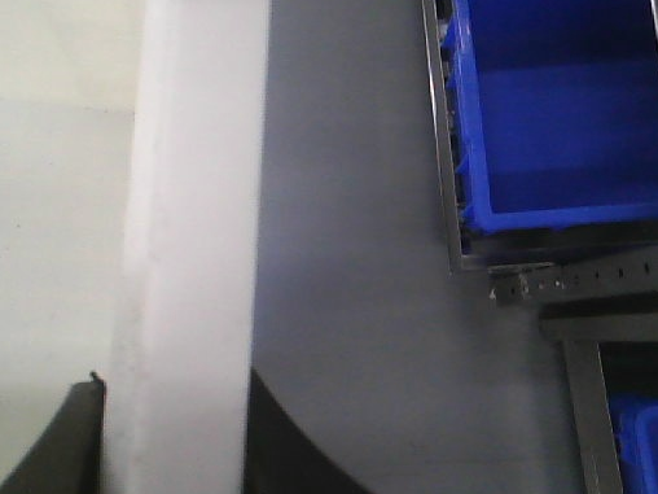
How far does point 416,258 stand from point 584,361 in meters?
0.286

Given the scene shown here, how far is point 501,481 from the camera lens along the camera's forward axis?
3.215 ft

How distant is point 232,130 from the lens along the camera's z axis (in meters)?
0.090

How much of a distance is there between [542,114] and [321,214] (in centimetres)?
40.2

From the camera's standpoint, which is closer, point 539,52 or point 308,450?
point 308,450

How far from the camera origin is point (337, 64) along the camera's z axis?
975 mm

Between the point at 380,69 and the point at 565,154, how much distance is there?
33.5 centimetres

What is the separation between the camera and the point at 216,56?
90 mm

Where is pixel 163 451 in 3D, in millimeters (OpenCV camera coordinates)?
(-21, 26, 81)

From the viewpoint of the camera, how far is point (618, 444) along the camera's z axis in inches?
37.13

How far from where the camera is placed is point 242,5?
0.301 feet

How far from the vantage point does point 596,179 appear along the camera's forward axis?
3.366 feet

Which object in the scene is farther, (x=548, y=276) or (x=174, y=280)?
(x=548, y=276)

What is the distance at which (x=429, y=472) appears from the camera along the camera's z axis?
0.977 meters

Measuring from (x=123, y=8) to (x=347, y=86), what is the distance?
0.763 metres

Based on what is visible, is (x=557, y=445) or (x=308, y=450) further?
(x=557, y=445)

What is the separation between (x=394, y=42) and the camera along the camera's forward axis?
964 mm

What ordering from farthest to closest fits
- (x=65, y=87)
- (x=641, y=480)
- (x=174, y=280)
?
1. (x=641, y=480)
2. (x=65, y=87)
3. (x=174, y=280)

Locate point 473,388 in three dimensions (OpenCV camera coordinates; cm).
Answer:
(21.5, 21.1, 98.8)

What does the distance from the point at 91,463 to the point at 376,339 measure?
0.913m

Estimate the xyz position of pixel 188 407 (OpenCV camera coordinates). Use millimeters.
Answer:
(-18, 21, 83)

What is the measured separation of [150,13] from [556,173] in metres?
1.032

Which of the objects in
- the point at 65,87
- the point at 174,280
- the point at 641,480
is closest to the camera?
the point at 174,280
